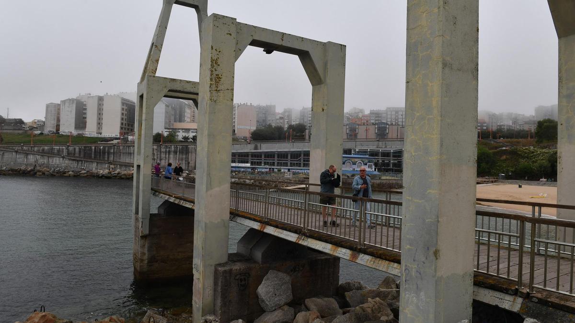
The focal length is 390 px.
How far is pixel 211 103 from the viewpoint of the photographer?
10109 millimetres

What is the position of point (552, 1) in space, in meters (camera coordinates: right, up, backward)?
(5.50, 3.33, -8.11)

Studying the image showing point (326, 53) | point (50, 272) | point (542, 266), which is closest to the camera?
point (542, 266)

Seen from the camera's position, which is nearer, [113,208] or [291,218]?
[291,218]

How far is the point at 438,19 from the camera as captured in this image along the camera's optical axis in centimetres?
528

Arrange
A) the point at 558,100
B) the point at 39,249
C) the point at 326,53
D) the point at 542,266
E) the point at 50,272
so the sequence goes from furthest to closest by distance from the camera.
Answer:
the point at 39,249, the point at 50,272, the point at 326,53, the point at 558,100, the point at 542,266

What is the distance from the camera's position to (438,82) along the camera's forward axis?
5.26 metres

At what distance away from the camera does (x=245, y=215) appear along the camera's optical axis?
11133 millimetres

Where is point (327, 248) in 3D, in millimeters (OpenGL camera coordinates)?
(829, -1776, -8000)

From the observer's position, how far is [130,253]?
69.3 feet

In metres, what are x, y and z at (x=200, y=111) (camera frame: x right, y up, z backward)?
(-2.40, 1.37, -10.77)

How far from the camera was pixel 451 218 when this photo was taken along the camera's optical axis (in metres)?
5.34

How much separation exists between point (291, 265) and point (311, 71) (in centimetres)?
609

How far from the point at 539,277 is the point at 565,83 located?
490 cm

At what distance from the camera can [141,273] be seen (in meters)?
17.6

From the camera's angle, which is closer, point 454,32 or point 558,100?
point 454,32

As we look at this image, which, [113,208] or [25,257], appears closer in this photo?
[25,257]

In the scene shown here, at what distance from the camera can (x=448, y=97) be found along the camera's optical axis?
5.32 meters

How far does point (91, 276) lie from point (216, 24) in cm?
1316

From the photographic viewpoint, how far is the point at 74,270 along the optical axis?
59.2 ft

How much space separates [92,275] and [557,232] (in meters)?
17.5

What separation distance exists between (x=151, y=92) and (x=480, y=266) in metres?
16.3

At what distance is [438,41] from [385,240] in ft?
13.7
